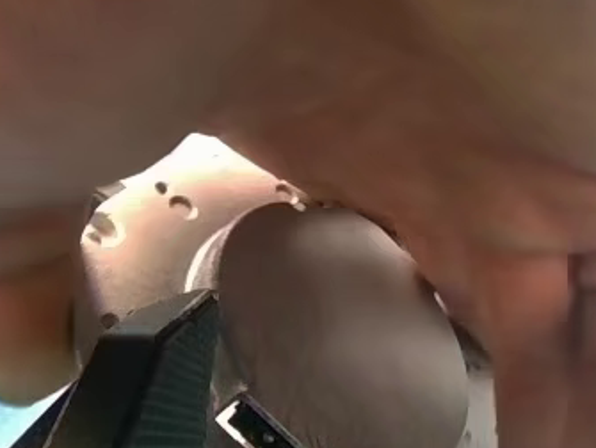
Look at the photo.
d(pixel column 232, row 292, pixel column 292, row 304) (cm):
1.0
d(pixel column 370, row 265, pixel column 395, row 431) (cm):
3.0
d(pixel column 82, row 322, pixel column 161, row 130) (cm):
4.3
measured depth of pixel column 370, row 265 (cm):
12.5
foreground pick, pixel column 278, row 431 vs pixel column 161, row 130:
pixel column 161, row 130
